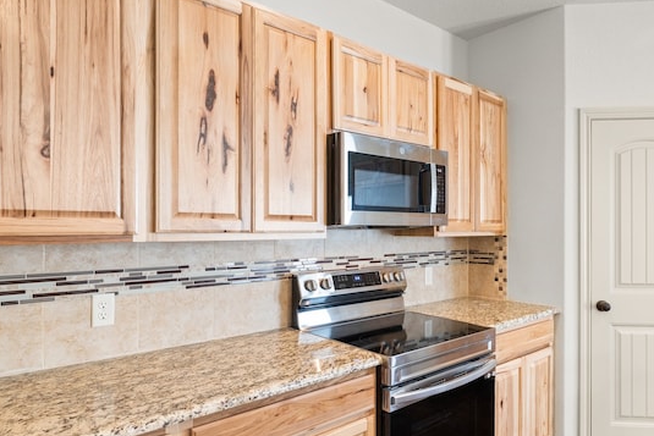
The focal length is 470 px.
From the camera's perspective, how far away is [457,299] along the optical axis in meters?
3.06

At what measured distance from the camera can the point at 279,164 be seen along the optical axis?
1.85 meters

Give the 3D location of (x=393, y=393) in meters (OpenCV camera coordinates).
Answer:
(0.25, 0.67, 1.77)

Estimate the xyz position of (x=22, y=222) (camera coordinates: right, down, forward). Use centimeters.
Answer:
(-83, 1, 129)

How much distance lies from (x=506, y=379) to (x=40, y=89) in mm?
2342

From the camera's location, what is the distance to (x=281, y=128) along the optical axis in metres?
1.86

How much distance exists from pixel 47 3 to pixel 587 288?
291 centimetres

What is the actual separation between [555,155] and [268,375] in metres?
2.20

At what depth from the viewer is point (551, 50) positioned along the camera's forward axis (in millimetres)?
2850

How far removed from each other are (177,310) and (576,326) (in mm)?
2264

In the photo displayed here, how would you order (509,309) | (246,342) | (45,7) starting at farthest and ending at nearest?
(509,309)
(246,342)
(45,7)

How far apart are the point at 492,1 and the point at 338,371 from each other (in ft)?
7.58

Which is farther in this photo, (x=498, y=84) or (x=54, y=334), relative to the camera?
(x=498, y=84)

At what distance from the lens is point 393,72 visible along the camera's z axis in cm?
227

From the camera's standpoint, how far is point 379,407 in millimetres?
1783

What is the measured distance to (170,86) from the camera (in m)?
1.57

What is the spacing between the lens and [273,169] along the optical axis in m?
1.83

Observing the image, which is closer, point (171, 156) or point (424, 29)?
point (171, 156)

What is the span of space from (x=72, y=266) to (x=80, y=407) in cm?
56

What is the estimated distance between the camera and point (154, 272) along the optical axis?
184 cm

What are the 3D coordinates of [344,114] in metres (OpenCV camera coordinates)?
(0.08, -0.45, 2.07)

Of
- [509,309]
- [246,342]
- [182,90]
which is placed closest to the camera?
[182,90]

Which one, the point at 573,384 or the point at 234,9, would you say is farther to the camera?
the point at 573,384
